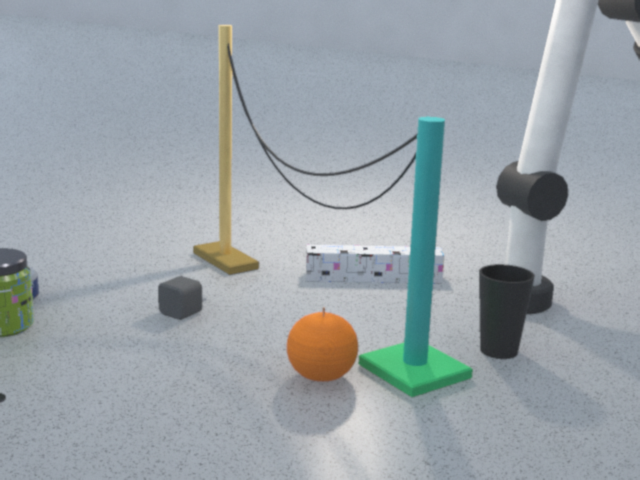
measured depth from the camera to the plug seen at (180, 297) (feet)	3.9
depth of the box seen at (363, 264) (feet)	4.4
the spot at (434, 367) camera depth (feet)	3.5
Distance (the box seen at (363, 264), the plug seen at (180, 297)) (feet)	1.0
